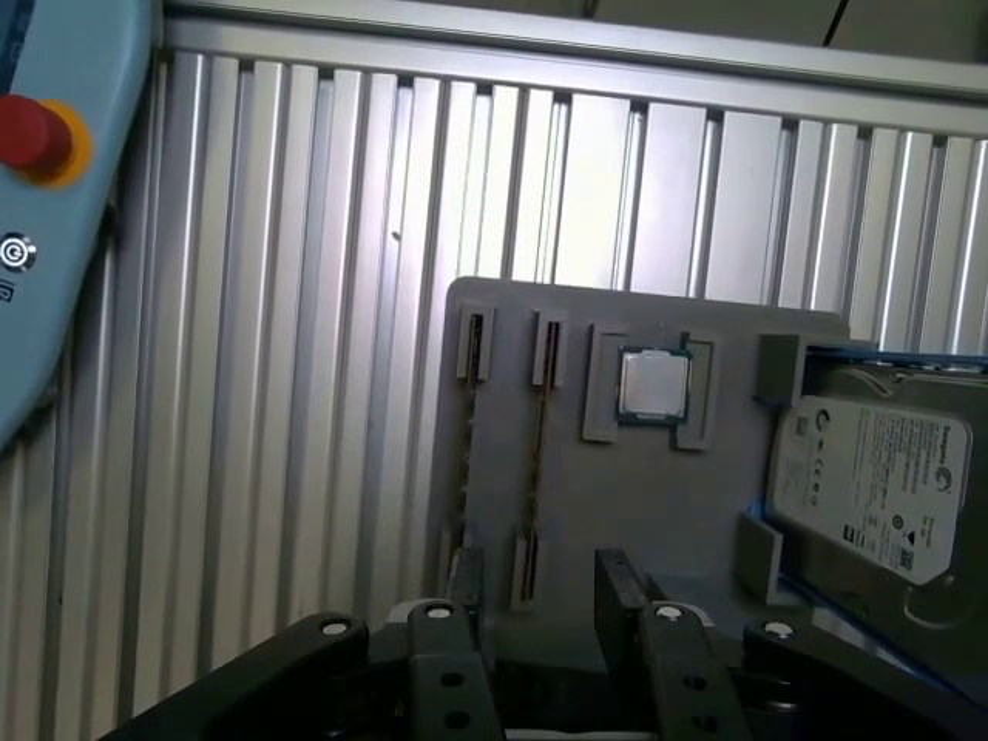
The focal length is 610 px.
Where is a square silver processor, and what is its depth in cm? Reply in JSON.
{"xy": [656, 385], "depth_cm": 29.4}
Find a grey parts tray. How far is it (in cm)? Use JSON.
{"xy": [649, 527], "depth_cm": 30.9}
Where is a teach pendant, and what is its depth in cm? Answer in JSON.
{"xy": [47, 203], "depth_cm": 25.9}
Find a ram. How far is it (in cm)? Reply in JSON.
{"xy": [536, 448], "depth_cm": 30.2}
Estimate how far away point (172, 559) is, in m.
0.313
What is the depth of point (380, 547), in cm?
31.3
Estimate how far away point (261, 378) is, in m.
0.306
